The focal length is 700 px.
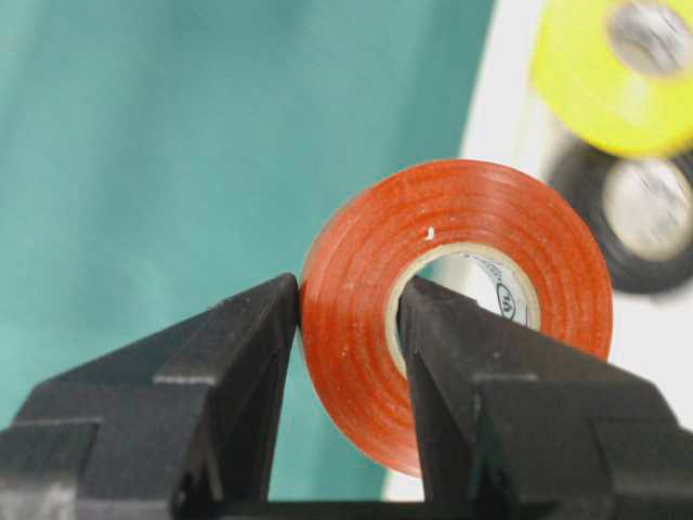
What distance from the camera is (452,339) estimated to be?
0.107 metres

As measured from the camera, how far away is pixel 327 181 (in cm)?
24.0

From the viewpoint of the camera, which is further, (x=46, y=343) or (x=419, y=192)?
(x=46, y=343)

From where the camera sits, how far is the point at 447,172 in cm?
14.0

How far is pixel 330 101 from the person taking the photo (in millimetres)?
240

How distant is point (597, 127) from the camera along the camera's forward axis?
0.240m

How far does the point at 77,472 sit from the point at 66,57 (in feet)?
0.564

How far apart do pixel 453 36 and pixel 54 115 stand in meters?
0.138

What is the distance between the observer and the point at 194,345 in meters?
0.103

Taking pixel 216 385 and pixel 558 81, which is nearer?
pixel 216 385

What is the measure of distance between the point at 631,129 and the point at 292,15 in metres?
0.120

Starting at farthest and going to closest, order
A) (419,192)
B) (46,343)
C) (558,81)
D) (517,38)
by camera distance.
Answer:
1. (517,38)
2. (558,81)
3. (46,343)
4. (419,192)

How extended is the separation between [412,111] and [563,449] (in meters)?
0.186

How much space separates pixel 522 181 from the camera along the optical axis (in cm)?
14.3

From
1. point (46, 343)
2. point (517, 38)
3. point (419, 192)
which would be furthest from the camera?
point (517, 38)

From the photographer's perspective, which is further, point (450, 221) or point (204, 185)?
point (204, 185)

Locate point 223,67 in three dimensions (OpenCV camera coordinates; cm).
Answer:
(-3.9, -6.6, 22.9)

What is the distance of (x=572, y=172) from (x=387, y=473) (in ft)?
0.409

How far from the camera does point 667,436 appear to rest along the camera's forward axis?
7.9cm

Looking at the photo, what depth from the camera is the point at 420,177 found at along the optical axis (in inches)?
5.49

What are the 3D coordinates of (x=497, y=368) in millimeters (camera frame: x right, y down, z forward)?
(21, 13, 93)

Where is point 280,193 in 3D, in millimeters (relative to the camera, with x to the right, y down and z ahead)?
(-20, -26, 235)

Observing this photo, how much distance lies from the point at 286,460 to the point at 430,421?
0.122m
